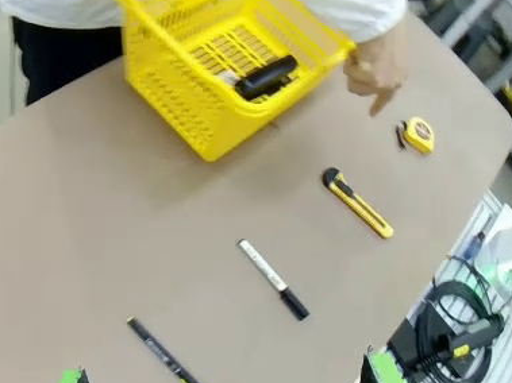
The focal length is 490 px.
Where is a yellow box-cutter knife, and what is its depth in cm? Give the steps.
Position in the image: (334, 180)
Opposite edges: (325, 171), (390, 236)
Apparent size = √((390 − 325)² + (236 − 171)²) = 92 px
Actual size ≈ 14.6 cm
Depth = focal length × actual size ÷ apparent size = 490 × 14.6 ÷ 92 = 77.8 cm
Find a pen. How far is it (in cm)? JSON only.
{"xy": [157, 348], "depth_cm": 58.2}
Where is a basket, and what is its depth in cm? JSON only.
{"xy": [206, 15], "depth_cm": 73.8}
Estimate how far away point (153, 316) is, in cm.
60.3
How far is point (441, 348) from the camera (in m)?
0.84
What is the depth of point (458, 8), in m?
2.05
